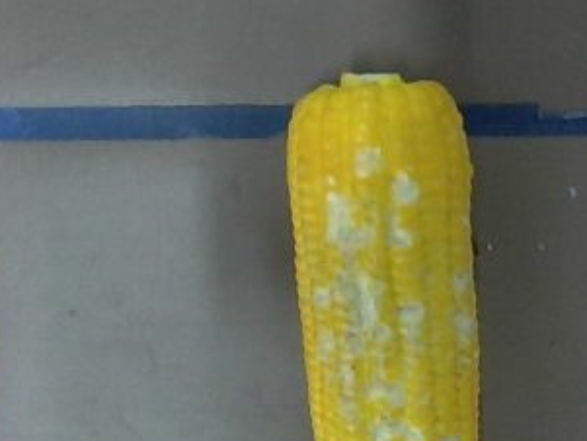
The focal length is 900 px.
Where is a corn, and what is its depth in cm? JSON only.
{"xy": [379, 168], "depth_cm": 23.1}
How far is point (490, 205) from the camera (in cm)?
28.1
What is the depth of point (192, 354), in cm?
28.8
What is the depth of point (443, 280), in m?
0.240
